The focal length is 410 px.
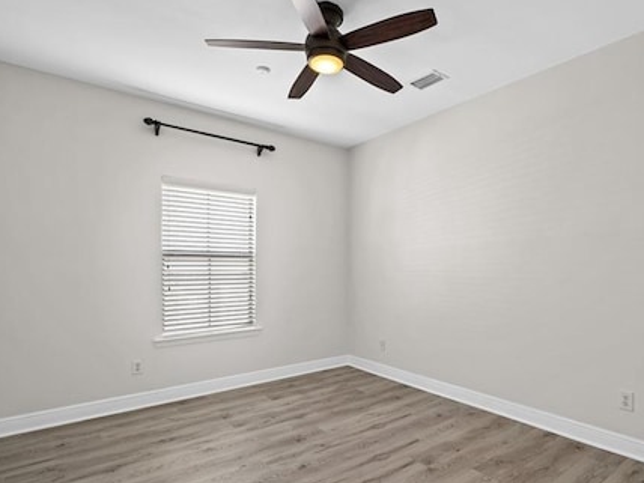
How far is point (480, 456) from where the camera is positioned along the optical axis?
250cm

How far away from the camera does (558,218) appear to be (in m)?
2.86

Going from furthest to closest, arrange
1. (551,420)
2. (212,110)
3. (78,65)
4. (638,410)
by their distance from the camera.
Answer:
(212,110)
(78,65)
(551,420)
(638,410)

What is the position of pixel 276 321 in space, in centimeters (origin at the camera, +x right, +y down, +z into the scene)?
(-47, 89, 461)

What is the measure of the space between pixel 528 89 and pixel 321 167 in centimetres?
254

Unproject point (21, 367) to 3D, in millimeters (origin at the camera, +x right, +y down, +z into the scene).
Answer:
(-2224, 965, 3400)

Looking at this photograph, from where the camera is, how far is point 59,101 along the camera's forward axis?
3630 mm

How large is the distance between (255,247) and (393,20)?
2969 millimetres

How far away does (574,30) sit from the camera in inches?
97.9

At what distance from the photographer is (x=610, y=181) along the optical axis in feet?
8.41

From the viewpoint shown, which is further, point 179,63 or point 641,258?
point 179,63

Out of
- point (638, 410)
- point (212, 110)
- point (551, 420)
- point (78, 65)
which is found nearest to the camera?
point (638, 410)

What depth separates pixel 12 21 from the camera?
288cm

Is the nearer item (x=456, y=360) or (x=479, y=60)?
(x=479, y=60)

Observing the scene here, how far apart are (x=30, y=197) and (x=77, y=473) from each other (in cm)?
207

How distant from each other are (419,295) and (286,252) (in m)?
1.59

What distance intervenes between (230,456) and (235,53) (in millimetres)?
2780

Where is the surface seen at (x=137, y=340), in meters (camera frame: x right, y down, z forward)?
(-1.60, 0.89, 3.85)

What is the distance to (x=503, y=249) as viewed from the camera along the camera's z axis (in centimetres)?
326

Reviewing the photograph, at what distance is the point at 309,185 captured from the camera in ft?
16.1

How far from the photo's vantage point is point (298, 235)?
15.8ft

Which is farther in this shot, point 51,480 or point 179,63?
point 179,63

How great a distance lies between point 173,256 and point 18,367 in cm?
138
